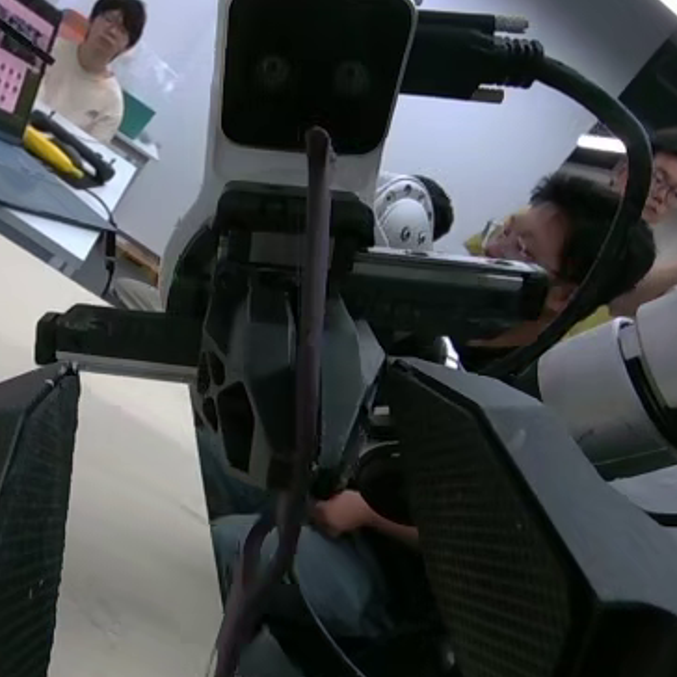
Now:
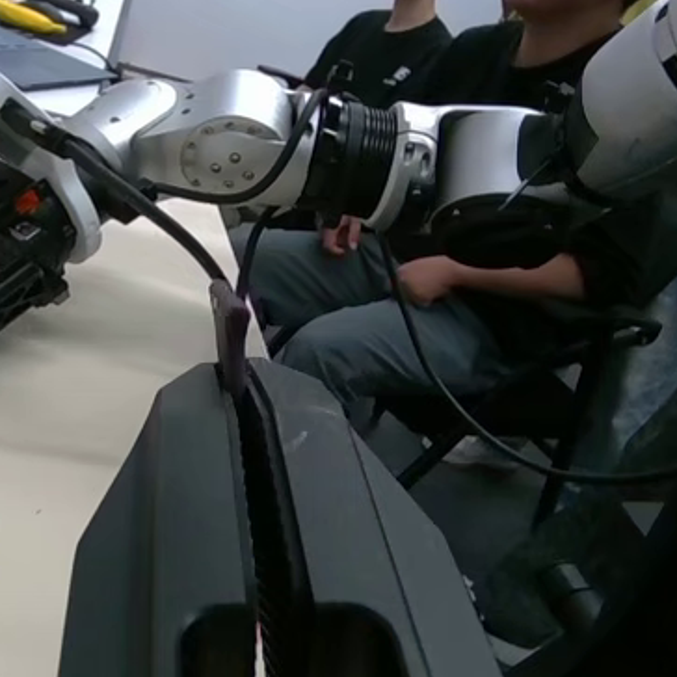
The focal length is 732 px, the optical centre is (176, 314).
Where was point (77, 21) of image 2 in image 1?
[93, 172]
